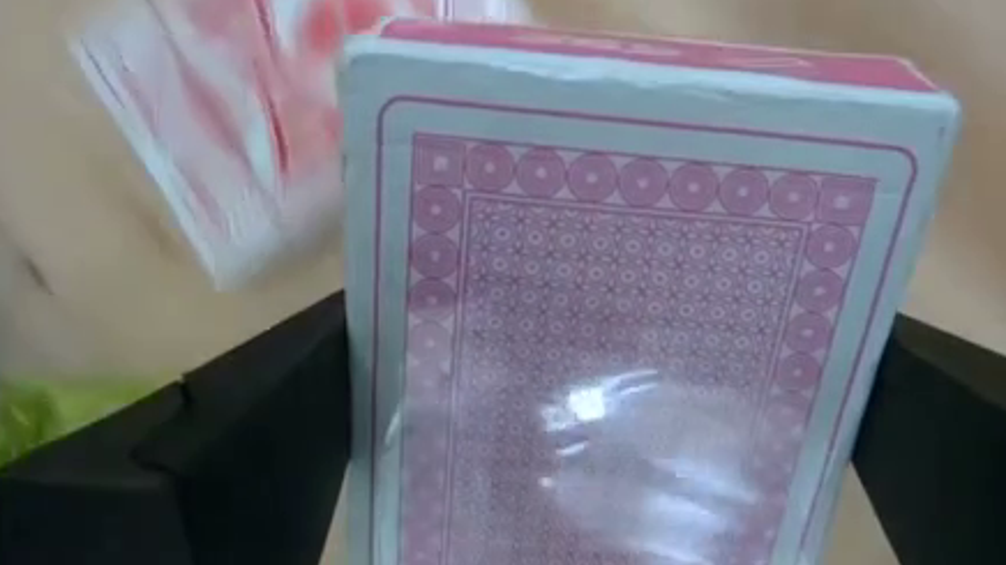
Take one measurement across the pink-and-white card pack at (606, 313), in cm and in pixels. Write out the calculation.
Physical size ≈ 6.3 cm
Opposite edges: (347, 313), (894, 313)
Apparent size = 894 - 347 = 547 px
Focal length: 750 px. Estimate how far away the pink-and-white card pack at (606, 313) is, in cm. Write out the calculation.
Depth = focal length × physical size / apparent size = 750 × 6.3 / 547 = 8.6 cm
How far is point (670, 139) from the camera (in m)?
0.08
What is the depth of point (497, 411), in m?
0.09
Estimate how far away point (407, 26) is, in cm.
8.7
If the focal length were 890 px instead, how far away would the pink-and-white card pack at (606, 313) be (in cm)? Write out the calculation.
Depth = focal length × physical size / apparent size = 890 × 6.3 / 547 = 10.3 cm
